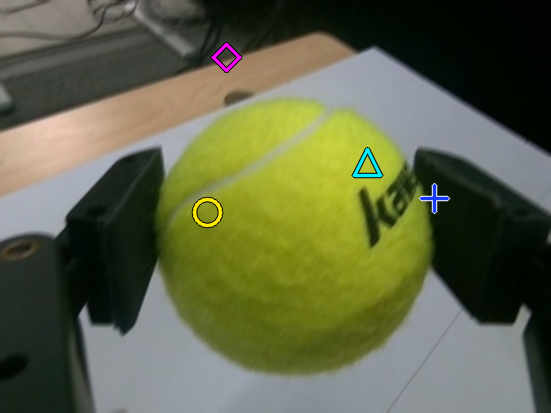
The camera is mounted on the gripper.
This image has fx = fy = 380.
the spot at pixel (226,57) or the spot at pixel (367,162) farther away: The spot at pixel (226,57).
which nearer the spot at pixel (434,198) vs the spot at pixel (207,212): The spot at pixel (207,212).
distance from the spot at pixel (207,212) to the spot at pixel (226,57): 192 centimeters.
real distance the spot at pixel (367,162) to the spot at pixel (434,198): 4 centimeters.
